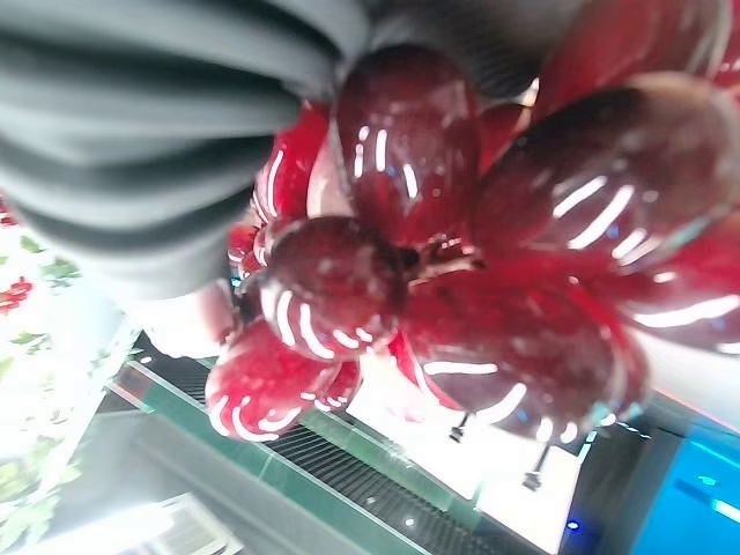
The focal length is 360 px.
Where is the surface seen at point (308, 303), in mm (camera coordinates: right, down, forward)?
(-8, 2, 66)

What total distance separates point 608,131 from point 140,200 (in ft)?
0.222

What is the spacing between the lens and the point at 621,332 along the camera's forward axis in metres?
0.065

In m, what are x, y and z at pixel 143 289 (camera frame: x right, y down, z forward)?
(-0.042, -0.001, 0.074)

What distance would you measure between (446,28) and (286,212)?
0.061m

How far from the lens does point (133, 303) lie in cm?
7.9

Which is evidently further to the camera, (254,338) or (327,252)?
(254,338)

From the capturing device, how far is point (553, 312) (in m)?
0.063

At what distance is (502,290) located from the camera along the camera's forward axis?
0.065 m

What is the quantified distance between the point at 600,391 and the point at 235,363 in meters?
0.078

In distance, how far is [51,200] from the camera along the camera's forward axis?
0.051 meters

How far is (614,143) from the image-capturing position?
0.167ft

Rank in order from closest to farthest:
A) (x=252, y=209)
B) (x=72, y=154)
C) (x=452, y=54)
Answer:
1. (x=72, y=154)
2. (x=452, y=54)
3. (x=252, y=209)

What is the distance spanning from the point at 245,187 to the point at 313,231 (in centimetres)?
1.4

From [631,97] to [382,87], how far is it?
36mm

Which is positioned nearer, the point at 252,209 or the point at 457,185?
the point at 457,185

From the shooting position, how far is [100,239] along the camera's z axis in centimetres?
6.0

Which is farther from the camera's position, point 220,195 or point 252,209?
point 252,209

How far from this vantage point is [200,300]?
0.266ft

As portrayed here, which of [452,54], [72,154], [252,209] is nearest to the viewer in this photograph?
[72,154]

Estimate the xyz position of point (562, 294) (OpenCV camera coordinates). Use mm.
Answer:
(37, 0, 64)

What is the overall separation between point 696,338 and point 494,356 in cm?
3.2

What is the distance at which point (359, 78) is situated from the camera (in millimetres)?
62
